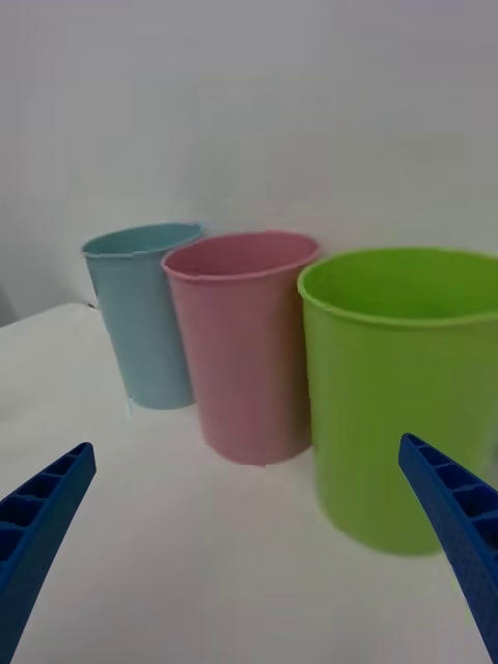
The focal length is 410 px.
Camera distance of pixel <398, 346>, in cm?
25.3
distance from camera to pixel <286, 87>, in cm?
41.4
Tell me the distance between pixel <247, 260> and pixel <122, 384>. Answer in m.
0.298
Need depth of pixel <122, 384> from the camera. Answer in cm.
64.4
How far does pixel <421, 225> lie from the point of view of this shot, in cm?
38.2
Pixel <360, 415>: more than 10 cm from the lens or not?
Yes.
